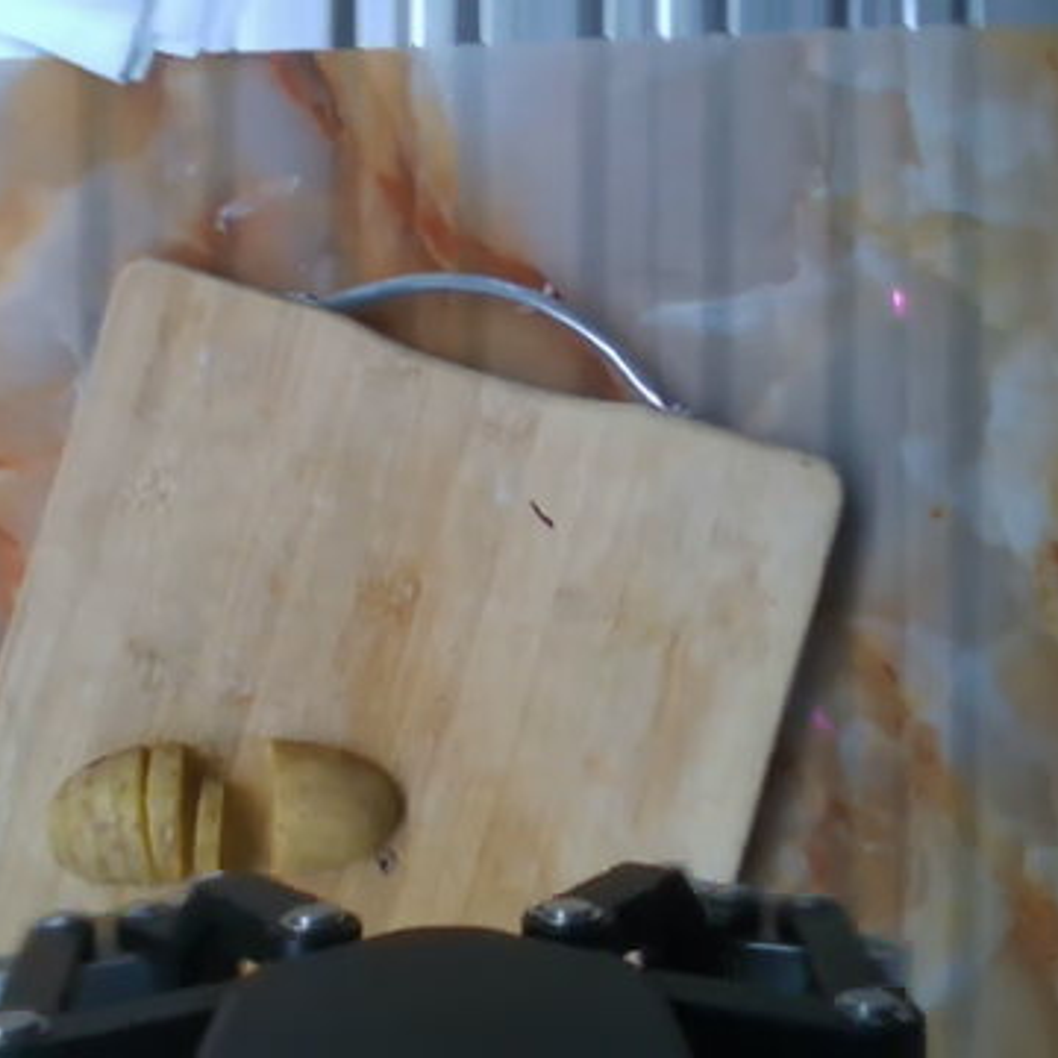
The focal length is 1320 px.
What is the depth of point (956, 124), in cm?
42.7
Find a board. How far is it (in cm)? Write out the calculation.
Position in the image: (436, 568)
Edges: (3, 651), (736, 869)
Apparent size = √((736 - 3)² + (869 - 651)²) = 765 px
Real size ≈ 23.2 cm
Depth = focal length × real size / apparent size = 1320 × 23.2 / 765 = 40.0 cm
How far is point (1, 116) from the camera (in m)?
0.42
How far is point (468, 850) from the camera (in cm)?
40.4
